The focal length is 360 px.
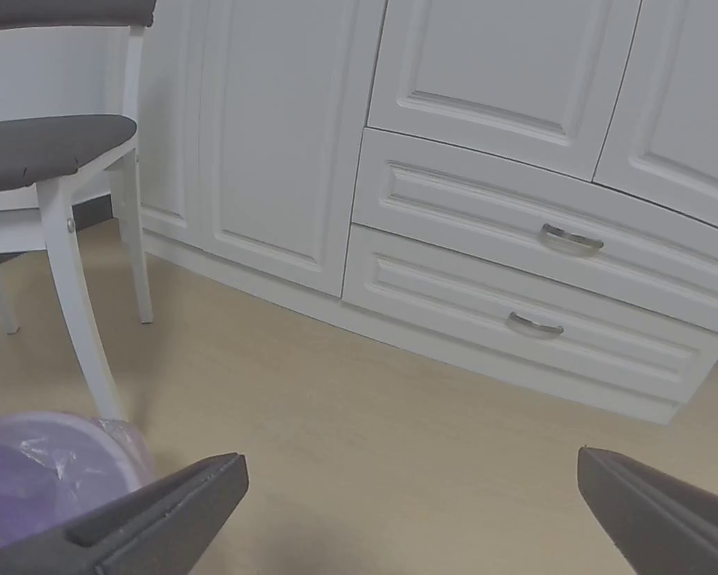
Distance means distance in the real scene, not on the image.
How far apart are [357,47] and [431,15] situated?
138 millimetres

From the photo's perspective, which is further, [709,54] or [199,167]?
[199,167]

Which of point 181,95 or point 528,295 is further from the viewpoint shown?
point 181,95

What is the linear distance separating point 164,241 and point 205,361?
1.499ft

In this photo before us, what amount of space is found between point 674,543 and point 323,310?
814 millimetres

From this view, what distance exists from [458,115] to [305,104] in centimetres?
28.7

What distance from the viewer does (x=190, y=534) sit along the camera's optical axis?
2.67 inches

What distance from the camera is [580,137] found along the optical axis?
0.477 metres

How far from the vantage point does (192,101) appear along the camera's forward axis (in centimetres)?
72.7

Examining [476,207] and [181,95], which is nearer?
[476,207]

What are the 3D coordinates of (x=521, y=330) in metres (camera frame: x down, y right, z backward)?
(0.086, 0.315, -0.656)

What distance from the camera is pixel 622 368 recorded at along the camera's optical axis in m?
0.597

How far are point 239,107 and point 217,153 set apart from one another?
0.396 ft

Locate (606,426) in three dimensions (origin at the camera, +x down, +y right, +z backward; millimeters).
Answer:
(299, 512, -623)

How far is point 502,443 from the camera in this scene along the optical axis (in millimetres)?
586

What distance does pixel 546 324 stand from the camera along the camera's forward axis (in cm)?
62.6

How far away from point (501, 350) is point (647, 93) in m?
0.540

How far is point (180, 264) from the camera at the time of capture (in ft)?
3.191

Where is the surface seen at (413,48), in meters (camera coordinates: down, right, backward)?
(-0.393, 0.080, -0.520)

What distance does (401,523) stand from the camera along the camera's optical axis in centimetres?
45.2

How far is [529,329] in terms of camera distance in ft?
2.128
